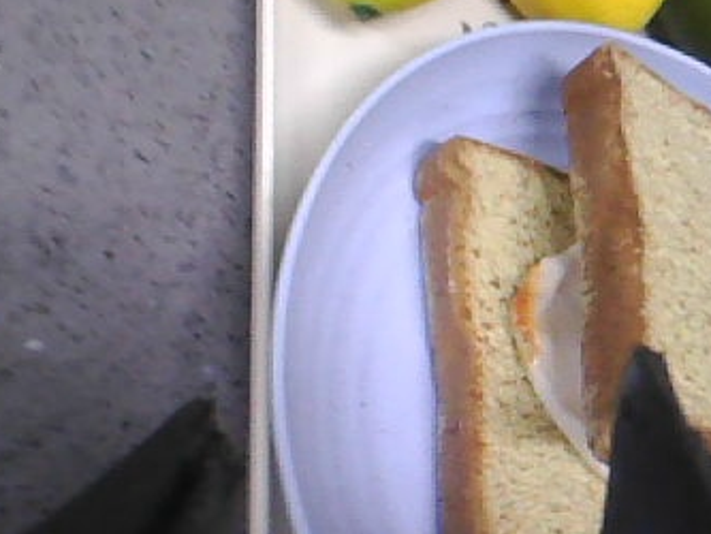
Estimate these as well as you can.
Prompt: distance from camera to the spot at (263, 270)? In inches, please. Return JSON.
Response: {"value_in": 9.9}

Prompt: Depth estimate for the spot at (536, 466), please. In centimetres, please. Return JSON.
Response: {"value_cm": 24.0}

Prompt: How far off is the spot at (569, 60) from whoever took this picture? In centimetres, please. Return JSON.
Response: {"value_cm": 29.7}

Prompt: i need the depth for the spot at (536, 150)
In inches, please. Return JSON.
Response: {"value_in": 11.7}

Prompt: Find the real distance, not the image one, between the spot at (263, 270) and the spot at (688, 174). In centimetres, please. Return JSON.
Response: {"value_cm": 10.7}

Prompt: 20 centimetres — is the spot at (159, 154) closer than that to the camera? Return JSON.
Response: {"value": false}

